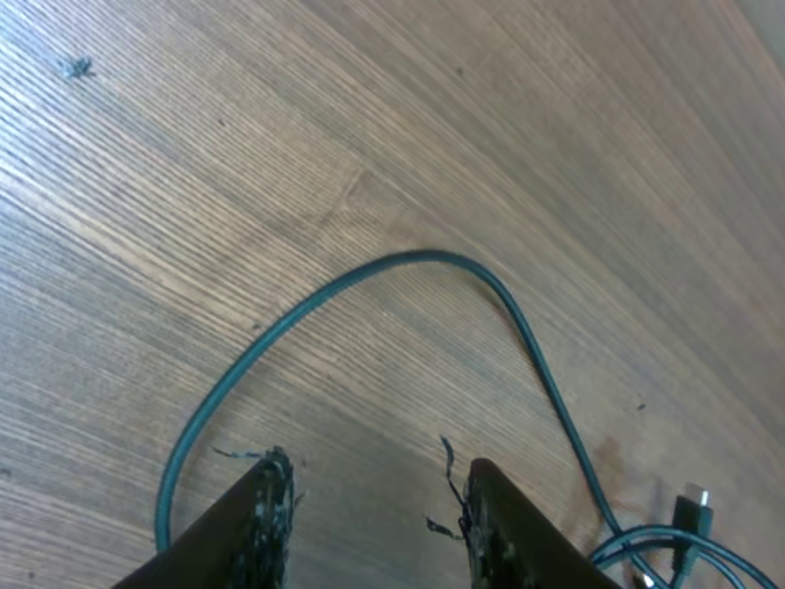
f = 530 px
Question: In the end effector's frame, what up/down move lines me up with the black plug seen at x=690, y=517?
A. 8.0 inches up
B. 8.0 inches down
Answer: B. 8.0 inches down

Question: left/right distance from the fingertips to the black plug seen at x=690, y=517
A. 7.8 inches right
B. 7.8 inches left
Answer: A. 7.8 inches right

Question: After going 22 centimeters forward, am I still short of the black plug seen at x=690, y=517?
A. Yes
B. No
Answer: B. No

